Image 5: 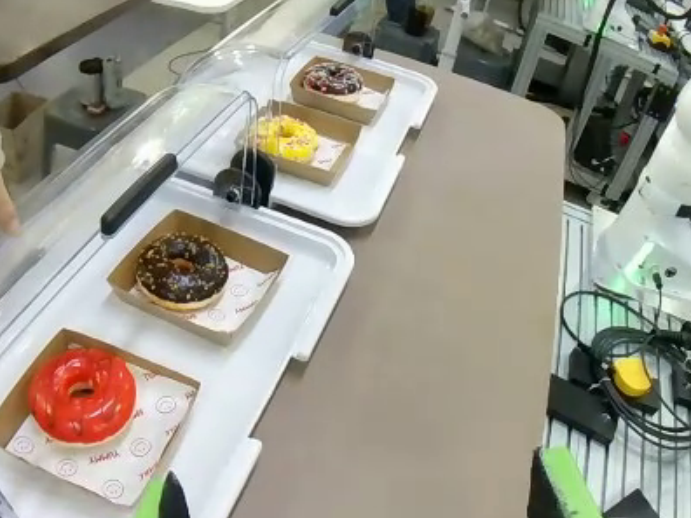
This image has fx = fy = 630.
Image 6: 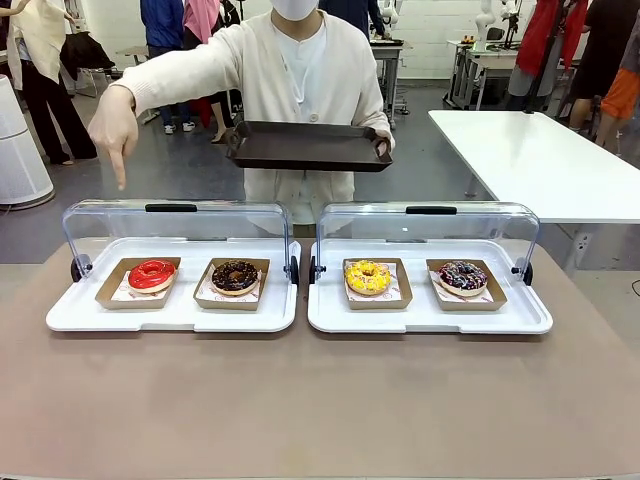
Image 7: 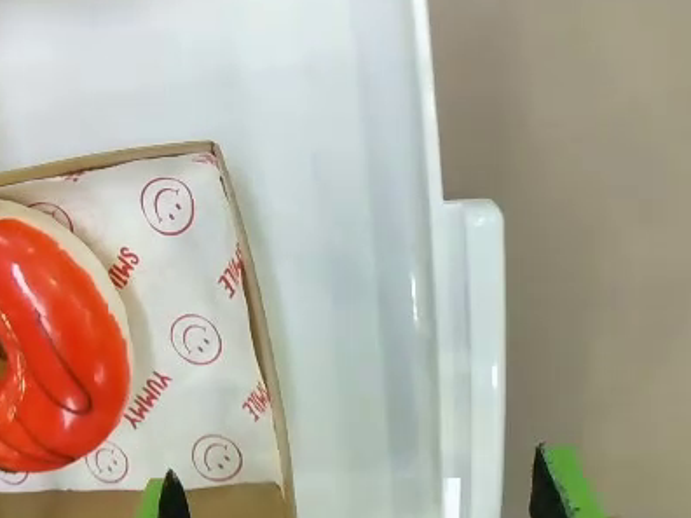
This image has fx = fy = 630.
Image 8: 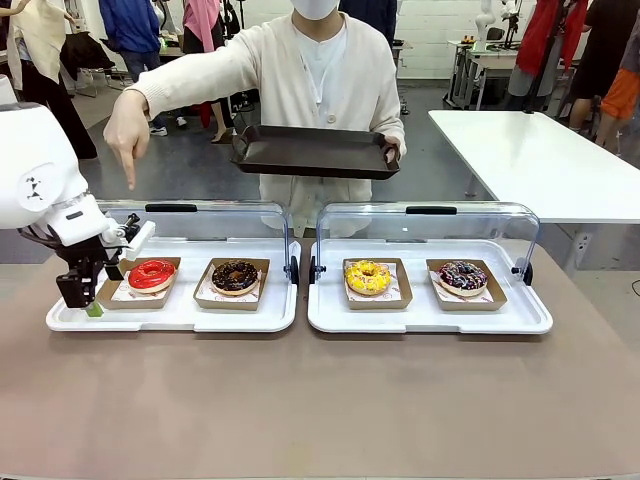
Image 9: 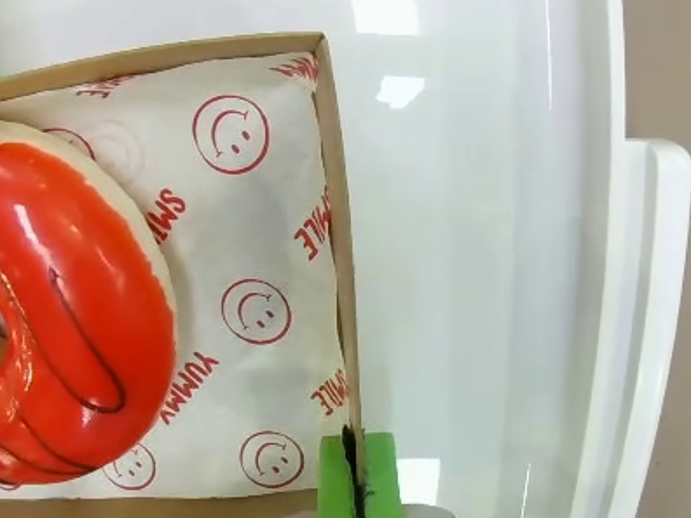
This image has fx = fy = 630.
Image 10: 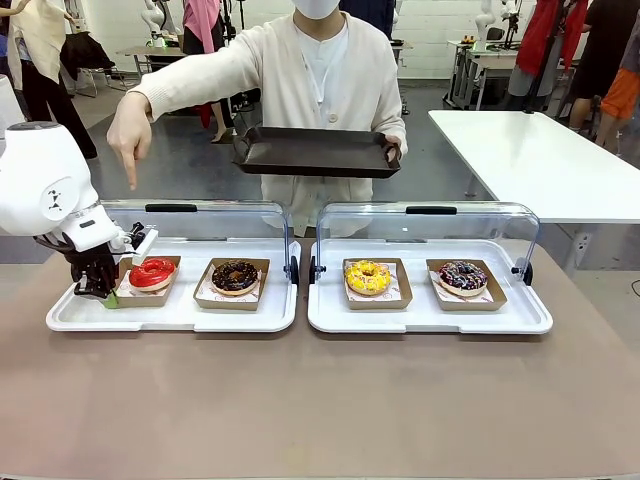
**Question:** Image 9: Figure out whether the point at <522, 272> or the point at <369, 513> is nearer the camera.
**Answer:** The point at <369, 513> sits closer.

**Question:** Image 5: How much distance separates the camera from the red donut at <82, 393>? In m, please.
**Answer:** About 0.488 m from the camera.

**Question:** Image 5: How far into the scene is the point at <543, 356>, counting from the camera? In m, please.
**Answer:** Depth: 0.671 m.

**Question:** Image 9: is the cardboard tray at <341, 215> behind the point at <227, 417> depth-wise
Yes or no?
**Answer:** no

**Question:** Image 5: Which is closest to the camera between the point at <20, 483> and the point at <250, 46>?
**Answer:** Closer: the point at <20, 483>

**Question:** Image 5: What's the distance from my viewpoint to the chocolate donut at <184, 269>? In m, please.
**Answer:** Its depth is about 0.612 m.

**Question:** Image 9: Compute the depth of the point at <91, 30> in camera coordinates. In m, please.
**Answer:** 0.133 m.

